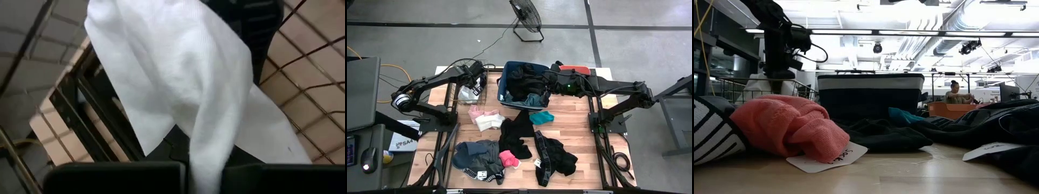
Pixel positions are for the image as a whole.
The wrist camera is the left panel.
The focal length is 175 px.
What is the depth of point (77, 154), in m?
0.28
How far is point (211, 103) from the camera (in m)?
0.07
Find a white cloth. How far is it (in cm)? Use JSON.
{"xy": [178, 91], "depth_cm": 8.0}
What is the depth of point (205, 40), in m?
0.07
